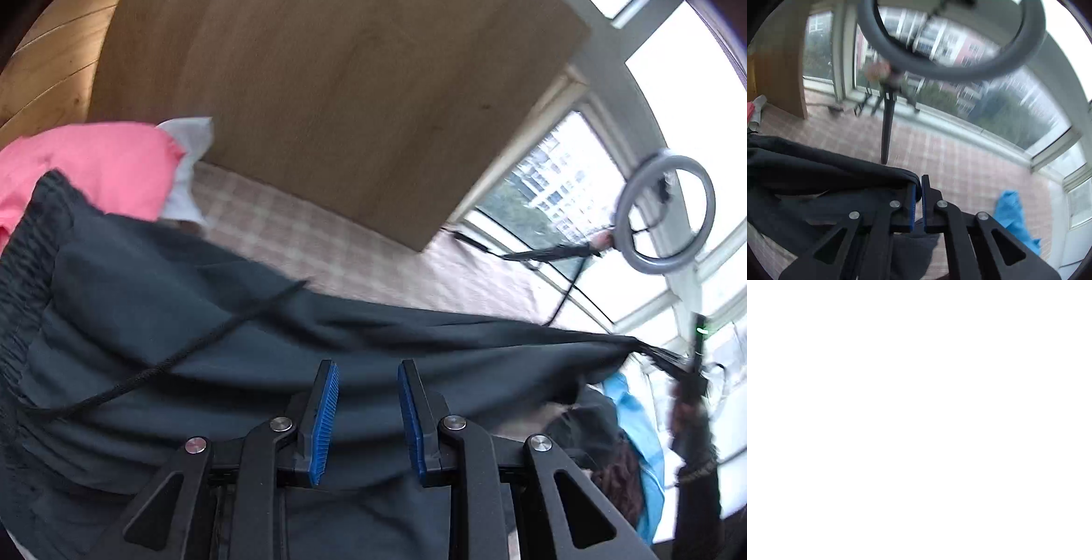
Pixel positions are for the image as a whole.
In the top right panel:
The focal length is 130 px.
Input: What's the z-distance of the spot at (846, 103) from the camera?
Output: 15.1 inches.
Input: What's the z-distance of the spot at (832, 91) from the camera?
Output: 15.3 inches.
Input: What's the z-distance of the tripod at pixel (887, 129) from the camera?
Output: 10.1 inches.
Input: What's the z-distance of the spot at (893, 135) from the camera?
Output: 14.3 inches.
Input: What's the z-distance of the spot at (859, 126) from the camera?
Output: 13.8 inches.
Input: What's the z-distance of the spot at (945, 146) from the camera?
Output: 15.6 inches.
